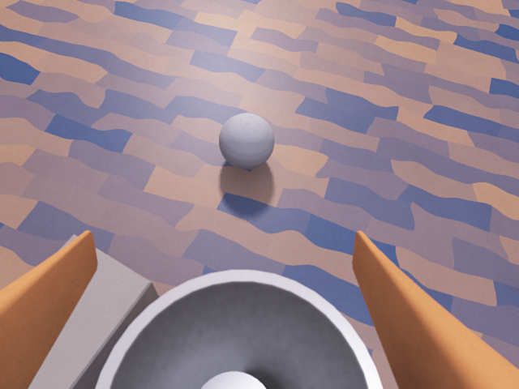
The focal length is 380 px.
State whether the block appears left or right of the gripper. Left
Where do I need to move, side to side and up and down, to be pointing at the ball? 0.8 cm to the right, then 2.4 cm up
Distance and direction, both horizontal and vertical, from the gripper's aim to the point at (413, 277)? 10.5 cm to the right, then 5.0 cm down
